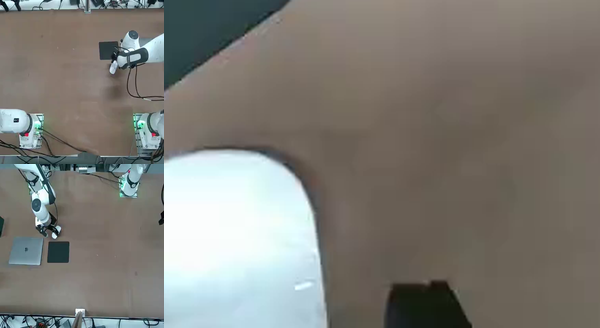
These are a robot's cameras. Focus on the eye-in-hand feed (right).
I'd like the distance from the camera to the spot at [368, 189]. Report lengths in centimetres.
18.2
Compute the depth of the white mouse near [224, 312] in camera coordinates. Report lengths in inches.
6.8
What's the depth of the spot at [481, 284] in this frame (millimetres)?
192
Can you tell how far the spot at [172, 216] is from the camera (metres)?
0.164
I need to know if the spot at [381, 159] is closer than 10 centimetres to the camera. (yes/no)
No
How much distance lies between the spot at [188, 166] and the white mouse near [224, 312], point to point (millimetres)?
43
